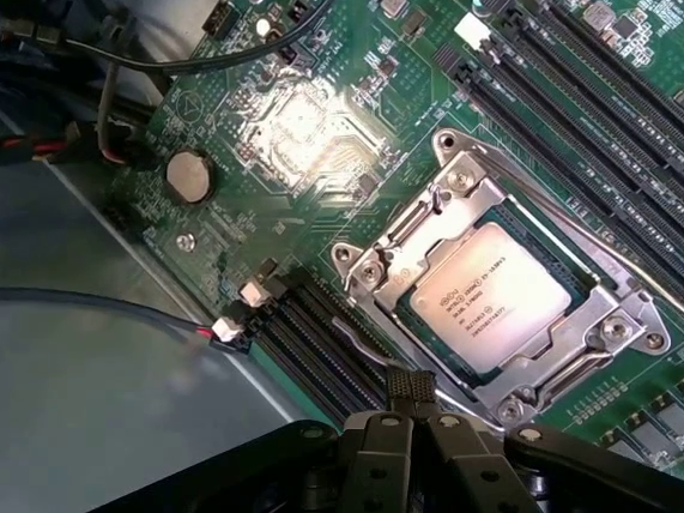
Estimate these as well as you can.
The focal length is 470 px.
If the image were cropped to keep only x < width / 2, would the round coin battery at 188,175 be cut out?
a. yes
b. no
b

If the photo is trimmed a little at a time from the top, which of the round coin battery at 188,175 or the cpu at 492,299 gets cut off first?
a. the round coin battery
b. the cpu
a

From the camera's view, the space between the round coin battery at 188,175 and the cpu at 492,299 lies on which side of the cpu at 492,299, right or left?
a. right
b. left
b

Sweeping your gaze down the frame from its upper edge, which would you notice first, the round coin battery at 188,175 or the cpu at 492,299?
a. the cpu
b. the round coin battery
b

